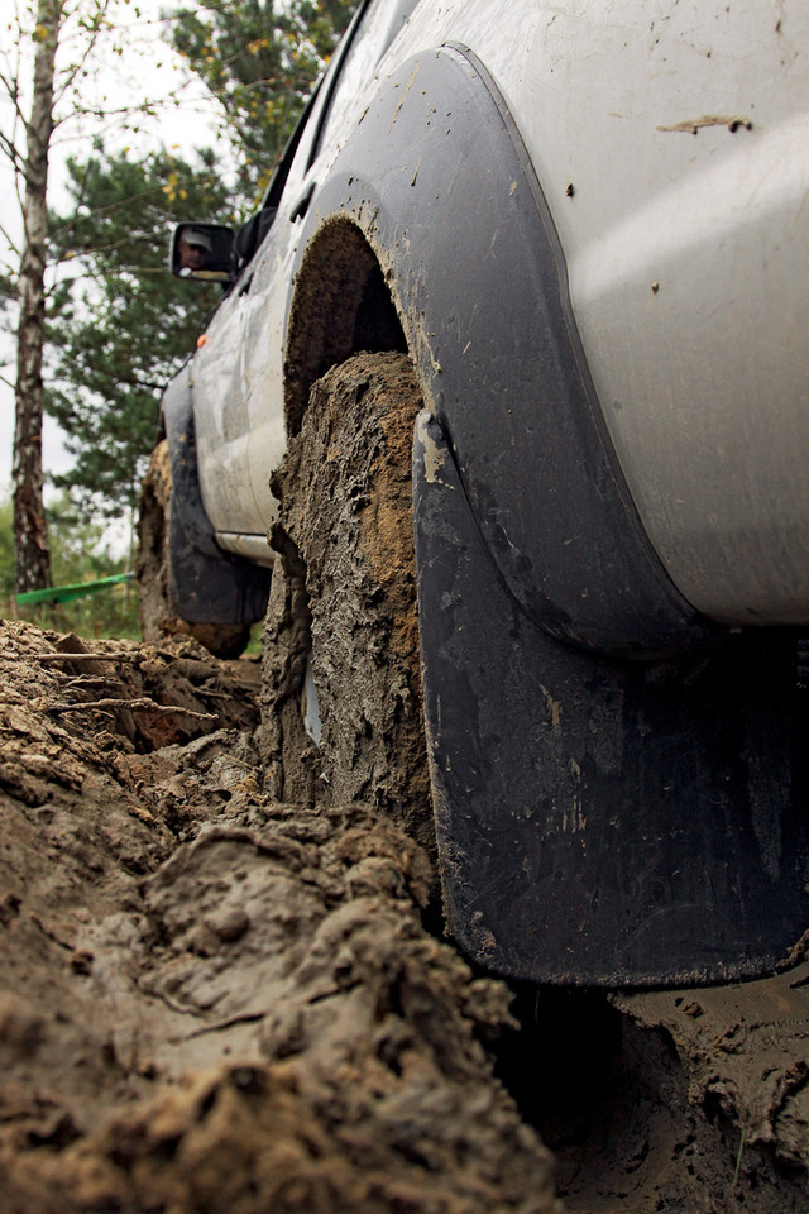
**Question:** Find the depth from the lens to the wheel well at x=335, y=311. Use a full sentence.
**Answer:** The camera is separated from the wheel well at x=335, y=311 by 5.8 feet.

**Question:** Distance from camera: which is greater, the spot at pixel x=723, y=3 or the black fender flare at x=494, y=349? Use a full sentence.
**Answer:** Between the spot at pixel x=723, y=3 and the black fender flare at x=494, y=349, the object deeper in the scene is the black fender flare at x=494, y=349.

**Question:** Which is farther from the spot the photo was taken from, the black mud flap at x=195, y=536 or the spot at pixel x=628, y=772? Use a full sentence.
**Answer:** Of the black mud flap at x=195, y=536 and the spot at pixel x=628, y=772, the one farther from the camera is the black mud flap at x=195, y=536.

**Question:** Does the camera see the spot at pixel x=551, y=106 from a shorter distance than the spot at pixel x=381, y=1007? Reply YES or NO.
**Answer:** NO

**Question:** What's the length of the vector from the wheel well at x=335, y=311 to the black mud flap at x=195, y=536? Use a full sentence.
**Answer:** From the wheel well at x=335, y=311 to the black mud flap at x=195, y=536 it is 4.6 feet.

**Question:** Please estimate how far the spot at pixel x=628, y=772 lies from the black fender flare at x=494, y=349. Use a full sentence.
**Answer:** The direct distance between the spot at pixel x=628, y=772 and the black fender flare at x=494, y=349 works out to 1.5 feet.

